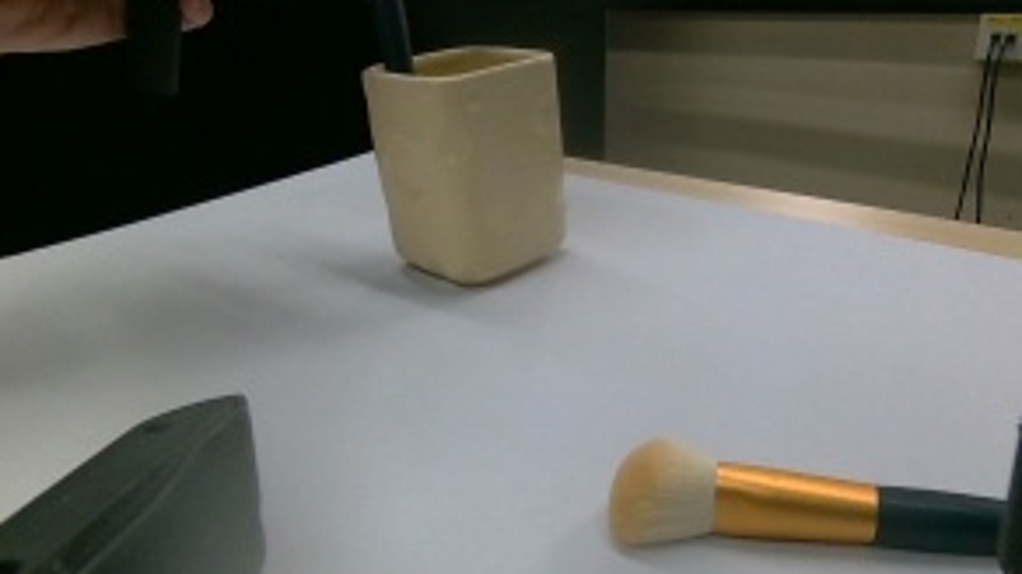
I need the width of the cup.
A: 5.6 in B: 3.8 in C: 12.1 in D: 8.2 in
Answer:
B: 3.8 in
What's the camera depth reading for the cup?
A: 14.5 in B: 9.4 in
Answer:
A: 14.5 in
